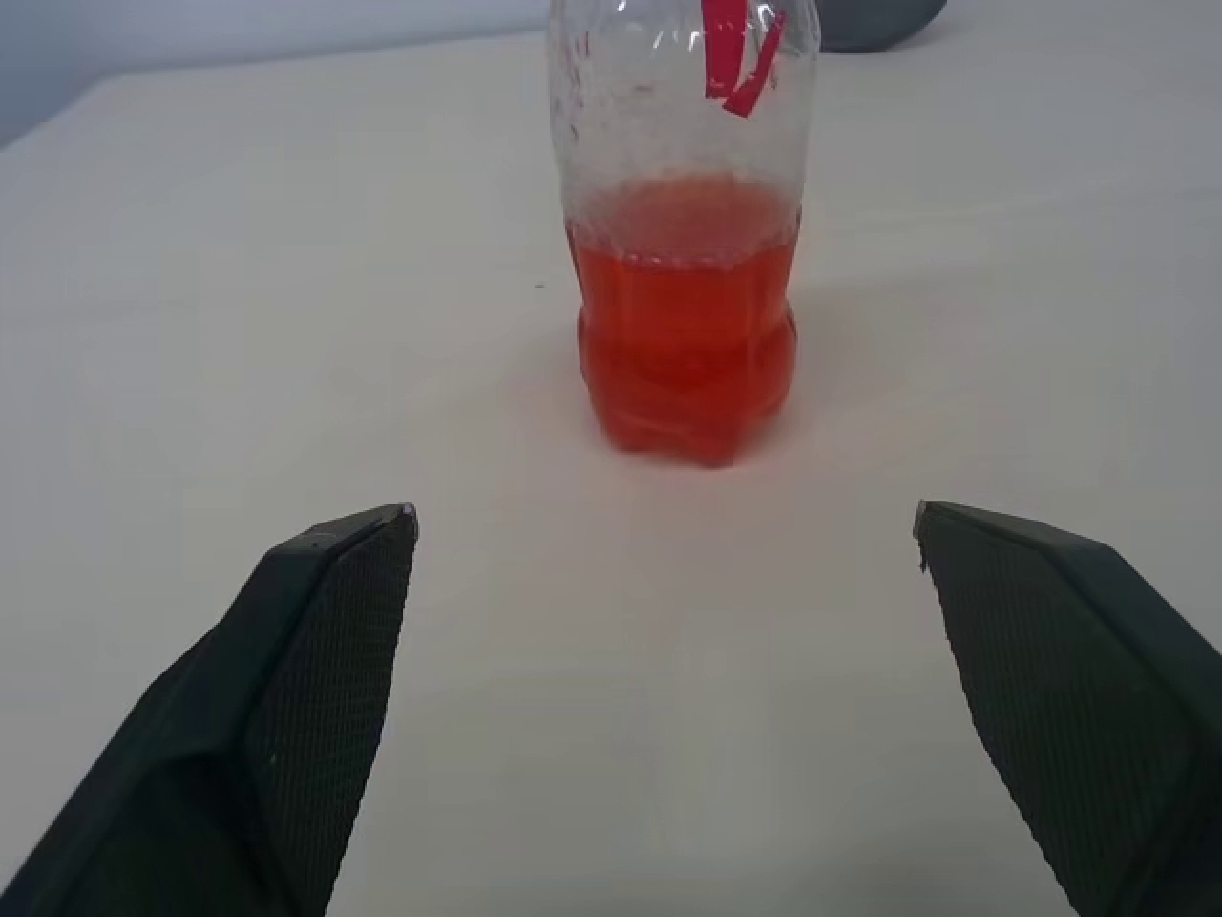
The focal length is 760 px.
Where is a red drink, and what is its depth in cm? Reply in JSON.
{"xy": [684, 258], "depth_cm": 17.2}
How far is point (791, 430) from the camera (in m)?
0.220
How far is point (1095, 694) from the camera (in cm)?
6.7
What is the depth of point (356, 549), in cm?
8.2
